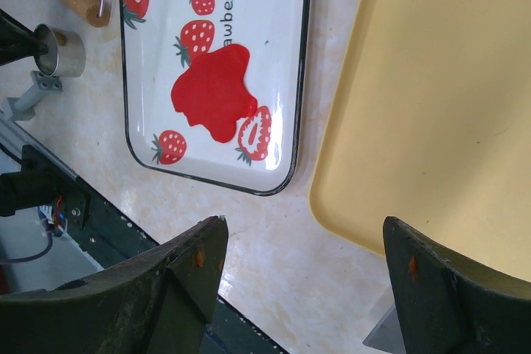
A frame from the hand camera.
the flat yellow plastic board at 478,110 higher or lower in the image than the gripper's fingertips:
higher
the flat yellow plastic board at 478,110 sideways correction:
right 14 centimetres
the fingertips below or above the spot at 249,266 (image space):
above
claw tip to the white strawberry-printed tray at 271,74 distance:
22 centimetres
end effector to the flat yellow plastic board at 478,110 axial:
12 centimetres
